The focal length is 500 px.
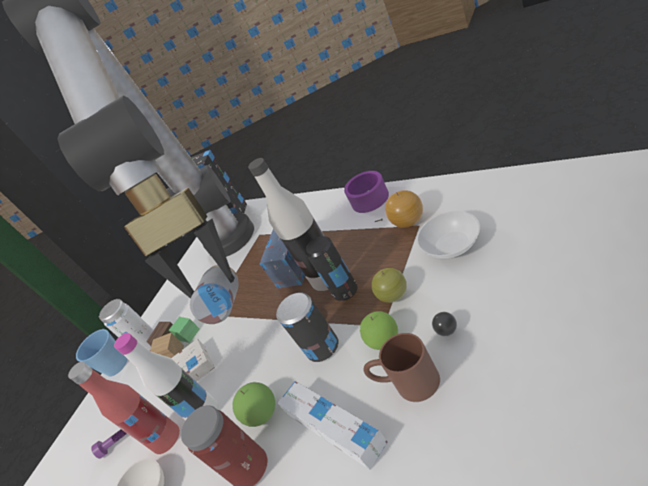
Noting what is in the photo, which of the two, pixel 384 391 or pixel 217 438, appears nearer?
pixel 217 438

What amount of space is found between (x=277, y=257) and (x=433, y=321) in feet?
1.20

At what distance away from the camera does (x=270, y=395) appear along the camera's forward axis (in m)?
0.83

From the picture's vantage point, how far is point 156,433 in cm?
87.2

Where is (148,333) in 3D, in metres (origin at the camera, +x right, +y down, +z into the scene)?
(-0.390, 0.201, 1.116)

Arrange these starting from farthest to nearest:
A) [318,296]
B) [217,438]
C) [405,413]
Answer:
[318,296] > [405,413] > [217,438]

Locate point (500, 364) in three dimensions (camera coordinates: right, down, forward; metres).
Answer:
(0.260, 0.180, 0.741)

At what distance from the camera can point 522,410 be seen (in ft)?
2.23

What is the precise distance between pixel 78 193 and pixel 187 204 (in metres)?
1.21

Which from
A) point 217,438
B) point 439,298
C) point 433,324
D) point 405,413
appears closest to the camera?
point 217,438

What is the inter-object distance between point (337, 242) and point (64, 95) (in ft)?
1.95

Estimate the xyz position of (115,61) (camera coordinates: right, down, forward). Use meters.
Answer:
(-0.406, -0.354, 0.978)

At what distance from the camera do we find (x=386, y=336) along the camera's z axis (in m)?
0.82

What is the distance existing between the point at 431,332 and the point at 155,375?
458mm

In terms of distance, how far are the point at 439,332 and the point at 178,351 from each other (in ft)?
1.85

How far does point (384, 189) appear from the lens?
3.742ft

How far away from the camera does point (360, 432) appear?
716 mm

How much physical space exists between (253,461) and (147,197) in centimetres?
43.9

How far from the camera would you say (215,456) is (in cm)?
70.6

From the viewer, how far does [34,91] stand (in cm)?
169.4

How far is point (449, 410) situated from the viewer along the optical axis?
725 mm

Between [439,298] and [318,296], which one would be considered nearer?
[439,298]

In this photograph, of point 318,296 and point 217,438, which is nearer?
point 217,438
